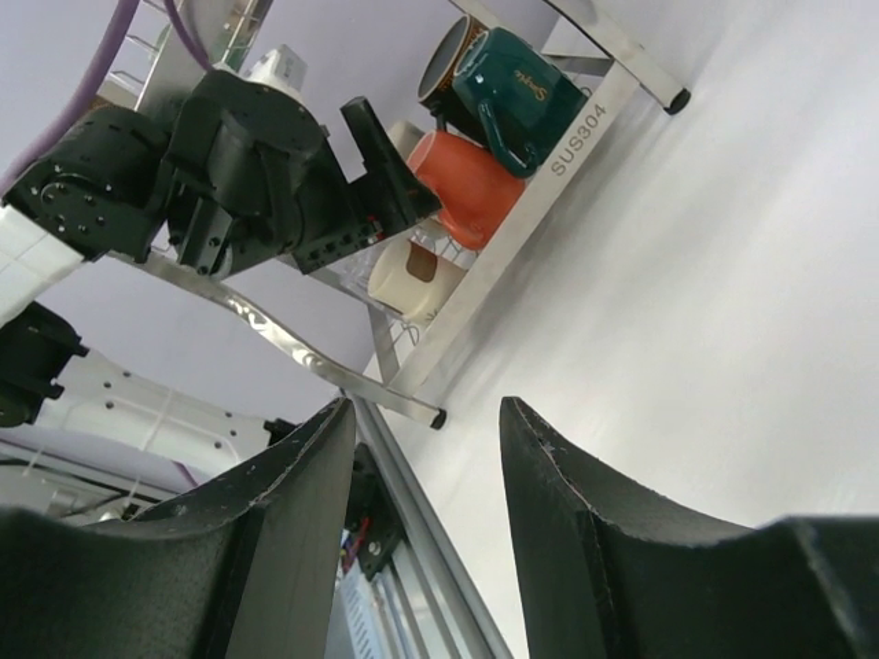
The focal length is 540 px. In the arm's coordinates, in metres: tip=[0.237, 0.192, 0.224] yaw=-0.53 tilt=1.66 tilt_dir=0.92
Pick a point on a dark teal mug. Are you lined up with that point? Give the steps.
Dark teal mug: at (523, 99)
Spot straight below the gripper: (810, 597)
Gap right in the picture: about 0.015 m (as if seen from straight overhead; perspective puts the point's pixel left of the landing spot)
Gap up in the picture: about 0.390 m
Picture right, in the arm's axes = (cos(yaw), sin(yaw)) = (cos(-0.53), sin(-0.53)) = (0.863, -0.506)
Picture up, in the arm's axes = (-sin(yaw), cos(yaw)) = (0.506, 0.863)
Move = gap right * picture right + gap up * picture up = 0.015 * (0.863, -0.506) + 0.390 * (0.506, 0.863) = (0.210, 0.329) m
New position = tip + move = (0.237, 0.192) + (0.210, 0.329) = (0.447, 0.521) m
Length of the move = sqrt(0.210^2 + 0.329^2) = 0.390 m
Lined up (within 0.02 m)? 0.390 >= 0.02, so no
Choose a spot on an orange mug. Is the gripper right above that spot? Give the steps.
Orange mug: at (477, 191)
Spot straight below the gripper: (810, 597)
Gap right in the picture: about -0.070 m
Gap up in the picture: about 0.370 m
Picture right, in the arm's axes = (cos(yaw), sin(yaw)) = (cos(-0.53), sin(-0.53)) = (0.863, -0.506)
Picture up, in the arm's axes = (-sin(yaw), cos(yaw)) = (0.506, 0.863)
Move = gap right * picture right + gap up * picture up = -0.070 * (0.863, -0.506) + 0.370 * (0.506, 0.863) = (0.127, 0.355) m
New position = tip + move = (0.237, 0.192) + (0.127, 0.355) = (0.364, 0.547) m
Length of the move = sqrt(0.127^2 + 0.355^2) = 0.377 m
Lined up (within 0.02 m)? 0.377 >= 0.02, so no
